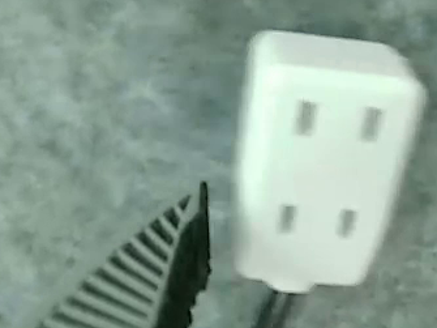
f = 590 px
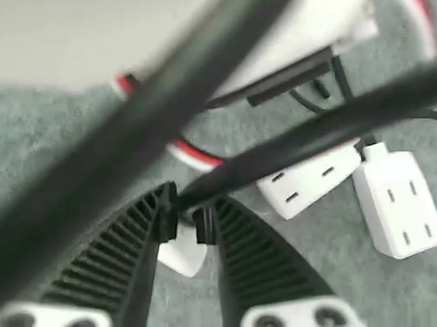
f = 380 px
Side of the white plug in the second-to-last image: right.
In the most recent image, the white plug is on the right.
